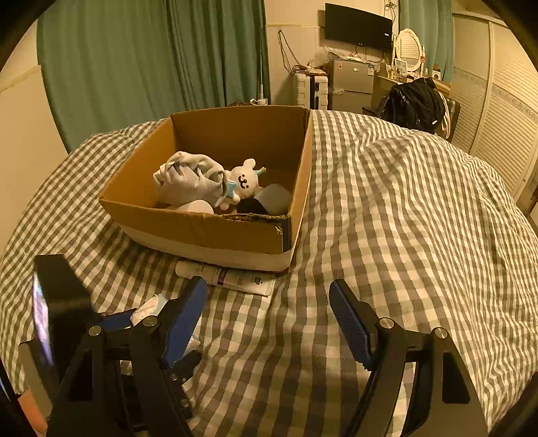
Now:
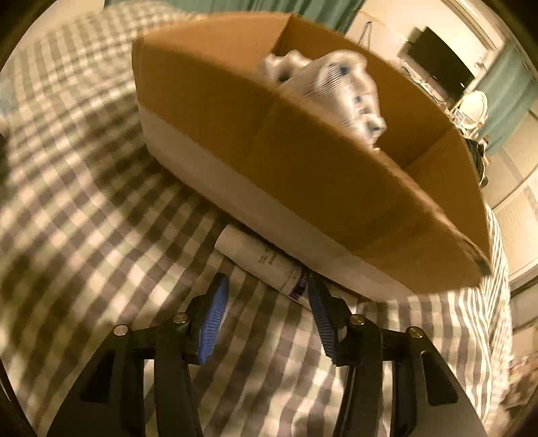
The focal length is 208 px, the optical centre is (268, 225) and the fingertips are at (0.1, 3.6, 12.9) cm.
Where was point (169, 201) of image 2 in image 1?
[153, 261]
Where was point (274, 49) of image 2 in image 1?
[176, 142]
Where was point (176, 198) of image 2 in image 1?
[156, 258]
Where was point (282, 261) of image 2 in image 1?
[208, 268]
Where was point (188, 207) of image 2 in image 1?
[163, 260]
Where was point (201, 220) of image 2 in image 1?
[170, 264]
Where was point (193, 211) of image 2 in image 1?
[166, 261]
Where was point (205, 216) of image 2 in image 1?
[172, 261]
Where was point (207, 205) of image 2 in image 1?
[172, 256]
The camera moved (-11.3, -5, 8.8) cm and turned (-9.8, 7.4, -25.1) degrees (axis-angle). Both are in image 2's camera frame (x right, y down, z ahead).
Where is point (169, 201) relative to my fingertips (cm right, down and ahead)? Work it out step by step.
Match in image 1: (153, 261)
Lens distortion: too large to triangulate
Depth by eye ≈ 13.6 cm
Right of the camera ≈ -7.1 cm
Down from the camera ≈ -1.7 cm
Offset = (right, down, depth) − fingertips = (-7.1, -1.7, 13.6) − (0.1, 3.6, 12.9) = (-7.2, -5.3, 0.7) cm
Is that point where the fingertips would close? no
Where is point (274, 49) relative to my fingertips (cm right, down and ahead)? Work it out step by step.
Match in image 1: (176, 142)
Lens distortion: too large to triangulate
Depth by eye ≈ 16.2 cm
Right of the camera ≈ 0.6 cm
Down from the camera ≈ -18.8 cm
Offset = (right, down, depth) − fingertips = (0.6, -18.8, 16.2) − (0.1, 3.6, 12.9) = (0.5, -22.4, 3.3) cm
Is that point where the fingertips would close? no
